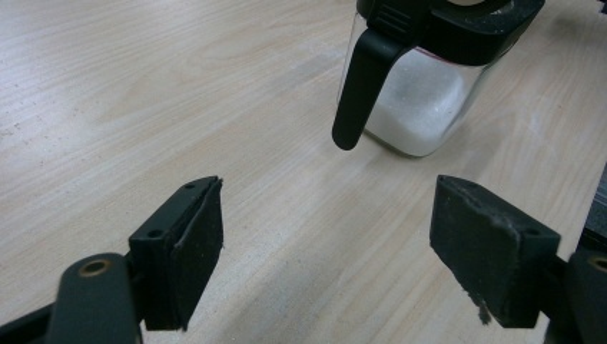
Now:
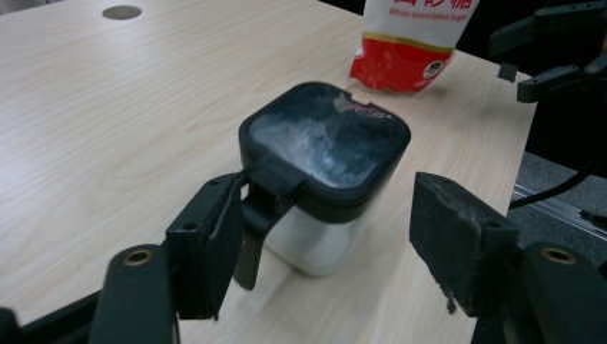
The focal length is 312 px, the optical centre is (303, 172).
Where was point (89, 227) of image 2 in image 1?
[180, 93]
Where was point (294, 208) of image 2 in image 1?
[416, 51]
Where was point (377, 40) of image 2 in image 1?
out of view
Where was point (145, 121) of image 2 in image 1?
[227, 16]
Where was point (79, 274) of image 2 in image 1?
[174, 129]
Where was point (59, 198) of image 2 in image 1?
[150, 68]
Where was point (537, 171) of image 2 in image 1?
hidden
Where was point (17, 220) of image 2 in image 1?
[115, 80]
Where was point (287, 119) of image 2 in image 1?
out of view
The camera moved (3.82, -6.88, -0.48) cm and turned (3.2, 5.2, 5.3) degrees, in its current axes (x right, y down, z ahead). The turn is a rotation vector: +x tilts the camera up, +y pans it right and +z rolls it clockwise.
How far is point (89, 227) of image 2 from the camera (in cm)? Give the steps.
Match in image 1: (180, 93)
Lens distortion: small
Corrected for the turn = (180, 93) rotated by (-3.2, -5.2, -5.3) degrees = (141, 122)
Disparity in y = 122 - 227 = -105 px
Pixels from centre = 122 - 172 = -50 px
Depth = (focal length * move down - pixels from centre * move ahead) / disparity = (312 * (-6.88) - (-50) * (-0.48)) / (-105) = (-2146.56 - 24) / (-105) = -2170.56 / (-105) = 20.7 cm
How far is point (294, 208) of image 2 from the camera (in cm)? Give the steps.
Match in image 1: (416, 51)
Lens distortion: small
Corrected for the turn = (416, 51) rotated by (-3.2, -5.2, -5.3) degrees = (373, 65)
Disparity in y = 65 - 208 = -143 px
Pixels from centre = 65 - 172 = -107 px
Depth = (focal length * move down - pixels from centre * move ahead) / disparity = (312 * (-6.88) - (-107) * (-0.48)) / (-143) = (-2146.56 - 51.36) / (-143) = -2197.92 / (-143) = 15.4 cm
